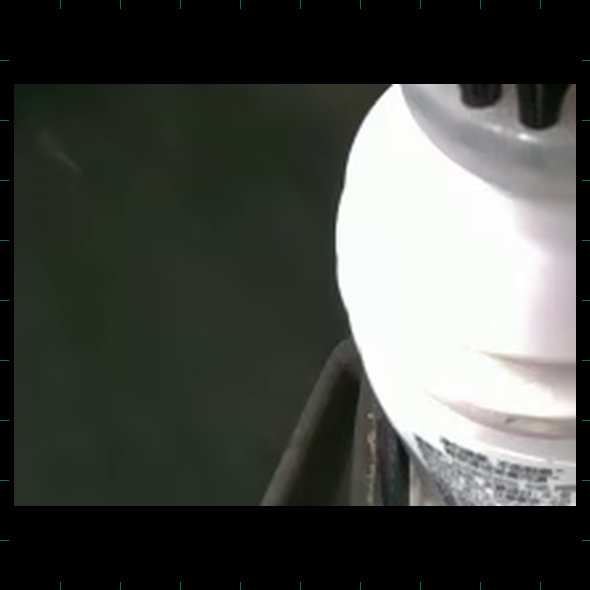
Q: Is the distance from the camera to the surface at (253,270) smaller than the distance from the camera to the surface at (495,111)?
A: no
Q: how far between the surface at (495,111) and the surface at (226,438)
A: 14.4cm
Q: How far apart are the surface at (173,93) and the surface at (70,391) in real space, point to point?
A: 6.9cm
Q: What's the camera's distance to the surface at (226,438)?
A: 19.6cm
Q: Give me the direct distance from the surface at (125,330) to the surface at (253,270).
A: 3.1cm
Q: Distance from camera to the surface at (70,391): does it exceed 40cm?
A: no
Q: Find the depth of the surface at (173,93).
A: 18.6cm
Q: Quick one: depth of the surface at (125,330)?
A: 19.5cm
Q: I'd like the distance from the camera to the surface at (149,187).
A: 19.0cm
